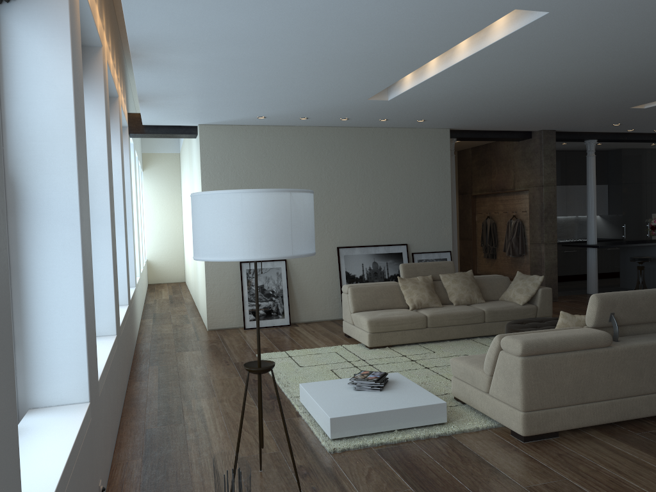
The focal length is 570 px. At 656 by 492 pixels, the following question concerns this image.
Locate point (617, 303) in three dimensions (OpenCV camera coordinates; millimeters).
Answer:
(2154, 431, 4221)

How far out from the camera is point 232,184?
8.34m

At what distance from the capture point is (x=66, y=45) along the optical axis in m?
2.78

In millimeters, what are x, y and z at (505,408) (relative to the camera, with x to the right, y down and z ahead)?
(1254, 1150, 4022)

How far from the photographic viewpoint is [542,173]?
9.85 m

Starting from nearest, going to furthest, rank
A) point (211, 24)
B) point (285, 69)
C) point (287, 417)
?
point (211, 24), point (287, 417), point (285, 69)

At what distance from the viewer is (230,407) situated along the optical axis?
4800 millimetres

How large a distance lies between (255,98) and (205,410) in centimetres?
361

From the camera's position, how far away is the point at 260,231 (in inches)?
115

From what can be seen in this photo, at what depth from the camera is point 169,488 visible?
11.0 ft

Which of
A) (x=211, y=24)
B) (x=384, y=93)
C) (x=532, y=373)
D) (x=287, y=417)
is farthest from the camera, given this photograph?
(x=384, y=93)

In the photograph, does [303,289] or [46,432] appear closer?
[46,432]

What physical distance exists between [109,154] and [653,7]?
427 cm

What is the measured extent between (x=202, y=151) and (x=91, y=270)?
5298mm

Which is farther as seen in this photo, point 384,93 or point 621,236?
point 621,236

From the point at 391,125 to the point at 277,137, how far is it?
180cm

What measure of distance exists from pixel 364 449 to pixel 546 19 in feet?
11.1

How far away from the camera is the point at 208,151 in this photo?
823 cm

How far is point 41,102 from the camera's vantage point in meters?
2.76

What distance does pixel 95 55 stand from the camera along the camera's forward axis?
4.52m

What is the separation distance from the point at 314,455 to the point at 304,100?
173 inches

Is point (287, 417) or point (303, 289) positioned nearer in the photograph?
point (287, 417)

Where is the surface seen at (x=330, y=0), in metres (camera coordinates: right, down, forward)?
(0.01, -1.61, 3.74)
